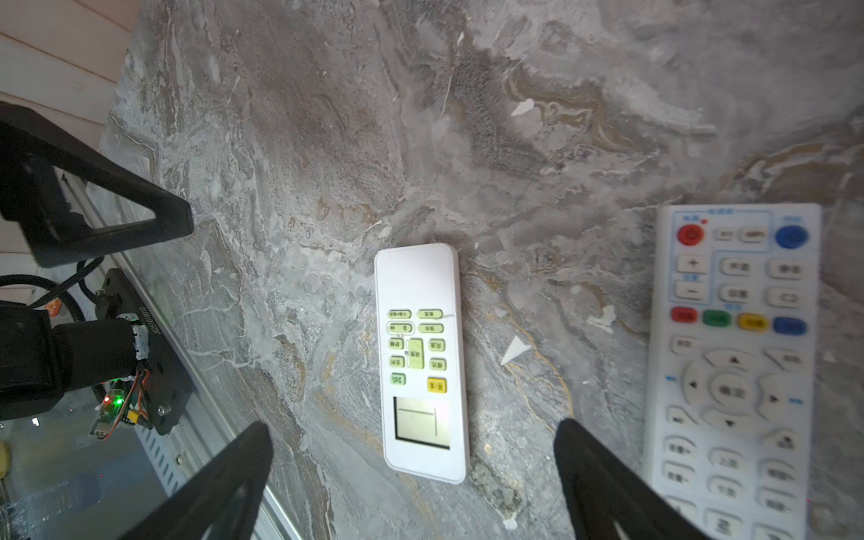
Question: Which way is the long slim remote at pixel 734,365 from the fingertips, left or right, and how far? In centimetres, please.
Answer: right 13.0 cm

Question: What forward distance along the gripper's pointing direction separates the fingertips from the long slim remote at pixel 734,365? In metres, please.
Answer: about 0.028 m

